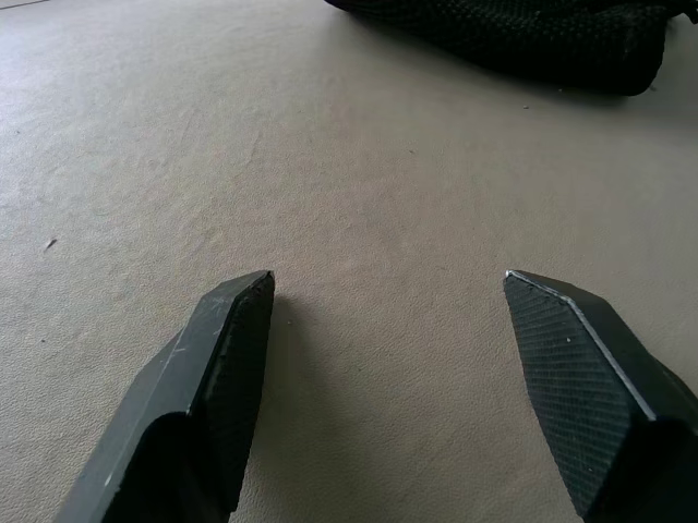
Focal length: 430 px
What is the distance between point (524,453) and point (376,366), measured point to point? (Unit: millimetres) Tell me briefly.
The real-world distance between point (524,453) and point (376,366) is approximately 35 millimetres.
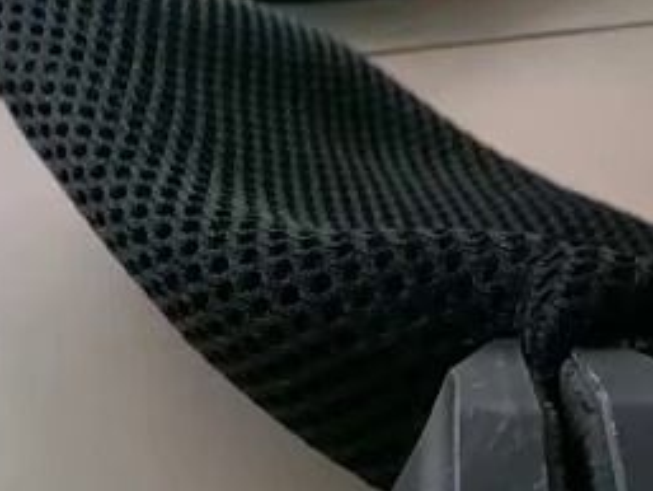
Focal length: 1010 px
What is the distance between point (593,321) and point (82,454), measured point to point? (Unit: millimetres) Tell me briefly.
The real-world distance between point (593,321) and point (82,454) is approximately 87 millimetres.
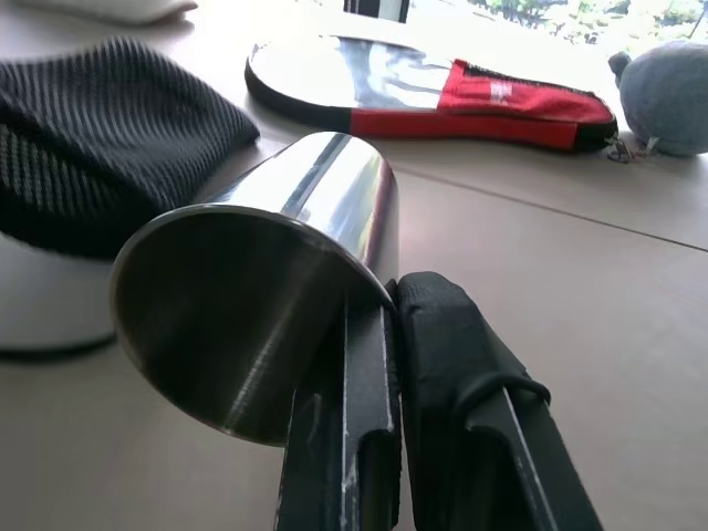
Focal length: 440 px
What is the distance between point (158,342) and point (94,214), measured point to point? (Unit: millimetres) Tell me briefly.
The real-world distance between point (158,342) and point (94,214) is approximately 74 millimetres.
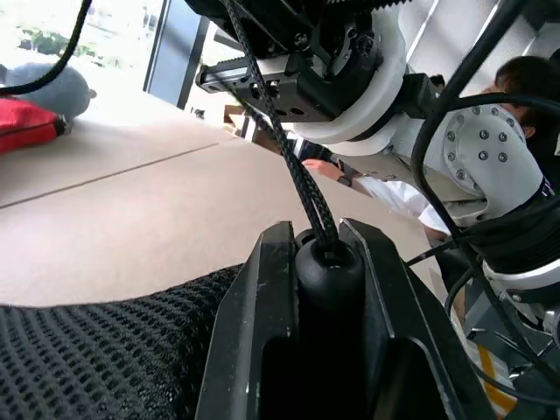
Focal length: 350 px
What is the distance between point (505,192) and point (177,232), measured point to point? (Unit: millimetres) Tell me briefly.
The real-world distance between point (505,192) and point (177,232) is approximately 238 millimetres.
